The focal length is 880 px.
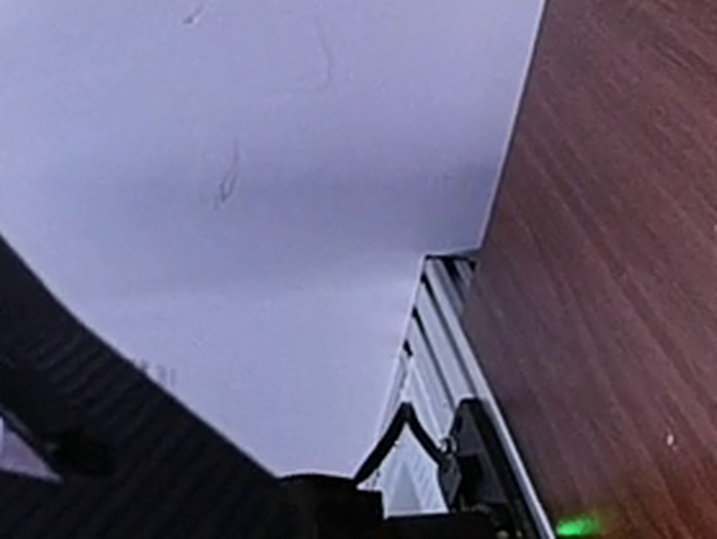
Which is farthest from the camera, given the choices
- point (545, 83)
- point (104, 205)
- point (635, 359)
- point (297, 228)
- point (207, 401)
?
point (207, 401)

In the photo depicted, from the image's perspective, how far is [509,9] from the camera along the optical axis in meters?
0.475

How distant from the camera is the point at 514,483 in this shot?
0.443 meters

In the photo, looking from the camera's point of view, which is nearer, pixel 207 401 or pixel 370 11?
pixel 370 11

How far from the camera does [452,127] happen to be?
1.724 feet

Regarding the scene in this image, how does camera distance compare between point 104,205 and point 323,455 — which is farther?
point 323,455

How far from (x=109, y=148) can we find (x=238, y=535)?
0.466 m

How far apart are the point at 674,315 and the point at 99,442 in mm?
288

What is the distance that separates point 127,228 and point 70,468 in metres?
0.481

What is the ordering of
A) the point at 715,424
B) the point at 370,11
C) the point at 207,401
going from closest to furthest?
the point at 715,424, the point at 370,11, the point at 207,401

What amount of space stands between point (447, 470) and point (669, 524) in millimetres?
200

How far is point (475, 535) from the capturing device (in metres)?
0.418

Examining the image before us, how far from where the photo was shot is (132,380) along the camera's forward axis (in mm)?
77

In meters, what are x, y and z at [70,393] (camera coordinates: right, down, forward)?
(-0.025, 0.011, 0.073)

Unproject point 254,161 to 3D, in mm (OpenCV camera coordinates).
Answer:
(-63, -65, 522)

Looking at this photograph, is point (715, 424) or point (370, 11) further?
point (370, 11)

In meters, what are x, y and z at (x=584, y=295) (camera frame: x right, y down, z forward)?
(0.102, 0.011, 0.388)

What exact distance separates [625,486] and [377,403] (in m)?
0.337

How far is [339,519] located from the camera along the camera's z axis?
0.384m

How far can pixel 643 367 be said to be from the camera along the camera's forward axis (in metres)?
0.339

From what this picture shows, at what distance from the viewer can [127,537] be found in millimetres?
59

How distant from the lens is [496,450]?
0.462 metres

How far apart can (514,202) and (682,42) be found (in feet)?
0.537
